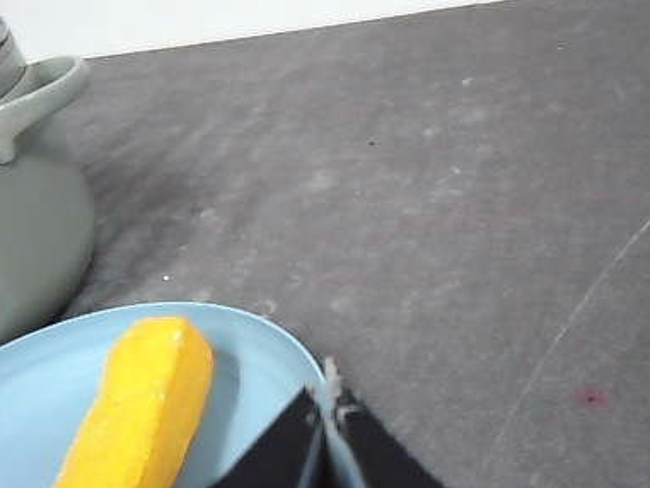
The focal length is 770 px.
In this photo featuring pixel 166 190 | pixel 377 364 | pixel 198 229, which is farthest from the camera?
pixel 166 190

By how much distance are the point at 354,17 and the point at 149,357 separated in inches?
21.75

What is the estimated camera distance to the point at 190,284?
0.416 meters

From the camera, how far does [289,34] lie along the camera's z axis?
781 mm

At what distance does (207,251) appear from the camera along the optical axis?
0.442 meters

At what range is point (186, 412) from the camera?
0.964ft

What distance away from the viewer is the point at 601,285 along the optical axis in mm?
341

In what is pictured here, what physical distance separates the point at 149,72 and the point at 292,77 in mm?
178

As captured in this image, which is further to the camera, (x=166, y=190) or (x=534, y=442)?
(x=166, y=190)

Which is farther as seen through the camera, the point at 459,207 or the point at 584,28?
the point at 584,28

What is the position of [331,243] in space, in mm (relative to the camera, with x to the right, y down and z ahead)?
(4, 0, 423)

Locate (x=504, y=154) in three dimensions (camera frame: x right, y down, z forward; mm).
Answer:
(108, -54, 465)

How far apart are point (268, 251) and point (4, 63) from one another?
162 millimetres

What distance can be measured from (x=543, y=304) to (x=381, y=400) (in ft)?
0.286

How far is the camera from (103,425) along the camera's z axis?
27.5cm

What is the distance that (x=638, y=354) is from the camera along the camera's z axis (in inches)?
11.84

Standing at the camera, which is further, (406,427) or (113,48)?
(113,48)

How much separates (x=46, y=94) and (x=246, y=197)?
16.9cm

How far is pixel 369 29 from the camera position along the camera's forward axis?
74.1cm

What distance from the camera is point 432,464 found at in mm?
276

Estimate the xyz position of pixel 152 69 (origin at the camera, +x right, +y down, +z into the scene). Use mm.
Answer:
(-173, -176, 776)

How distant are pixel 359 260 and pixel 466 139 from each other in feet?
0.462

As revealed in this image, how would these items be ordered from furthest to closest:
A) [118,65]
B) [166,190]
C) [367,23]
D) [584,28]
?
[118,65] → [367,23] → [584,28] → [166,190]
